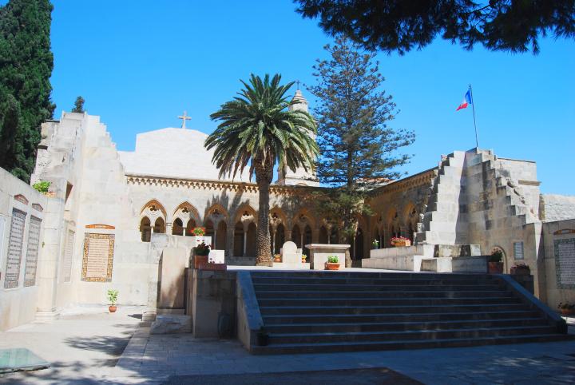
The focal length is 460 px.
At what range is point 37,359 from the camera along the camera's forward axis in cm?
692

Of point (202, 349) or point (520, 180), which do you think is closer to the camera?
point (202, 349)

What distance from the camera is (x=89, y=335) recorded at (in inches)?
422

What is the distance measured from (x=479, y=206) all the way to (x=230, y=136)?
1264cm

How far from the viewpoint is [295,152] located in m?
24.8

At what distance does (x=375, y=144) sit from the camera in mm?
28375

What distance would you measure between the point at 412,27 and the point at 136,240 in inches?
556

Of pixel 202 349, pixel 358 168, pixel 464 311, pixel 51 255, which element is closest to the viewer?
pixel 202 349

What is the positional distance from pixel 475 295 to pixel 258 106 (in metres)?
15.2

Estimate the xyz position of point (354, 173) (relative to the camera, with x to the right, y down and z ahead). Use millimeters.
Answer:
(4119, -1159, 28609)

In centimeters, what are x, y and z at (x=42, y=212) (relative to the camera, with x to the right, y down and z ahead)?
(-689, 55, 1303)

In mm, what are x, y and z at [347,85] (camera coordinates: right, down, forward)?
(3869, -6892, 29719)

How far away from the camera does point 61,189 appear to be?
14.5m

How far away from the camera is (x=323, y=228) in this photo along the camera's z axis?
106ft

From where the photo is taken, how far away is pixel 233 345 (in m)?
8.98

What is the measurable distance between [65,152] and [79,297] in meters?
5.54

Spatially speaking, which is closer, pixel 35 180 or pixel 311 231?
pixel 35 180

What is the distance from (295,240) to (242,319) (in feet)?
82.0

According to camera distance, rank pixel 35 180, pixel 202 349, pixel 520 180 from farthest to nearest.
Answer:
pixel 520 180, pixel 35 180, pixel 202 349

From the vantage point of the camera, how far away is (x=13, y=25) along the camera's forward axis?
22.9 metres

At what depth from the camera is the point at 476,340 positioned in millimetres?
9438

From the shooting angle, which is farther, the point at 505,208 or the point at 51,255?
the point at 505,208

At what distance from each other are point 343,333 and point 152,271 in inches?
252
